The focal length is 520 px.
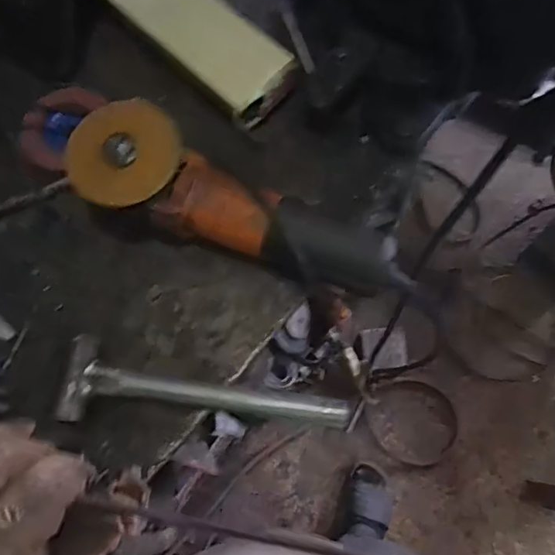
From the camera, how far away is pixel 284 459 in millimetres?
1271

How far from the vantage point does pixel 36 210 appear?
536 millimetres

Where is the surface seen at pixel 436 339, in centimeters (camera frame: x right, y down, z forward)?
(40.5, 15.8, 131.5)

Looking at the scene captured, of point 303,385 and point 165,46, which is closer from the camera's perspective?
point 165,46

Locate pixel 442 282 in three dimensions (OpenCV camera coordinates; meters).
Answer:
(0.409, 0.014, 1.282)

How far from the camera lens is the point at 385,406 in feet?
4.208

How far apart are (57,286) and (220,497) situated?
88.3 cm

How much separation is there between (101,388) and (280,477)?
920mm

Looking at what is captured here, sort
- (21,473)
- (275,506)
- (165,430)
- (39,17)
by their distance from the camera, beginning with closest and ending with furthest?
(21,473) < (165,430) < (39,17) < (275,506)

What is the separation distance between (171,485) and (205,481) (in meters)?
0.157

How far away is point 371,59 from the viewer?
47.2 centimetres

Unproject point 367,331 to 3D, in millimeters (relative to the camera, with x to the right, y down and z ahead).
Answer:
(224, 136, 1288)

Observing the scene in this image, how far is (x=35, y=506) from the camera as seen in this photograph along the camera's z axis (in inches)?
9.42

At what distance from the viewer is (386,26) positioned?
0.478 m

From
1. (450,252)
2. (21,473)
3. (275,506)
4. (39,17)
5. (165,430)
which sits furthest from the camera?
(450,252)

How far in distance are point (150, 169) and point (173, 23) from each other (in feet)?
0.658

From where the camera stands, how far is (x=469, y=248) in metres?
1.450

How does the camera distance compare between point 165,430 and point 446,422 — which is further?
point 446,422

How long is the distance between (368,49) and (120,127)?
22.8cm

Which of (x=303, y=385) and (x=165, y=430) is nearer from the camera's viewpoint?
(x=165, y=430)

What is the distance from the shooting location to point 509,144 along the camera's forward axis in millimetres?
523

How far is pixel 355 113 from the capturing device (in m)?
0.503

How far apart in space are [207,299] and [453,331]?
0.993 metres
